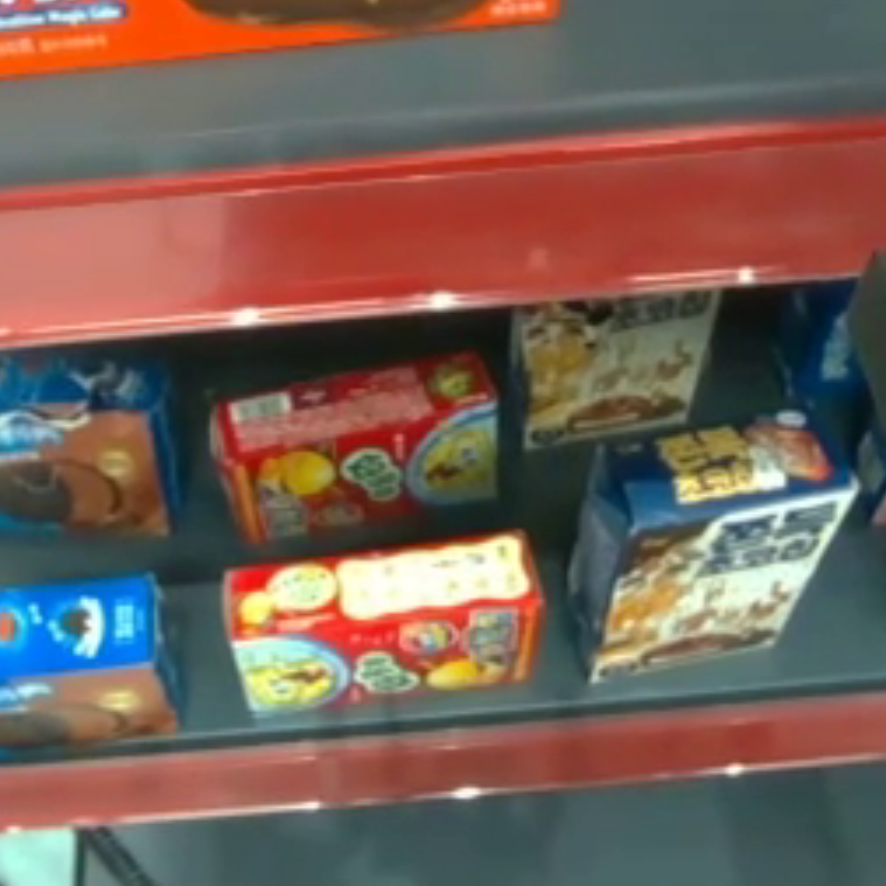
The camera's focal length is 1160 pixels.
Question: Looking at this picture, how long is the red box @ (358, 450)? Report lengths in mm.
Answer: 142 mm

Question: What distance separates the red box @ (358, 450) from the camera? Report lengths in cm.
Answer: 58.9 cm

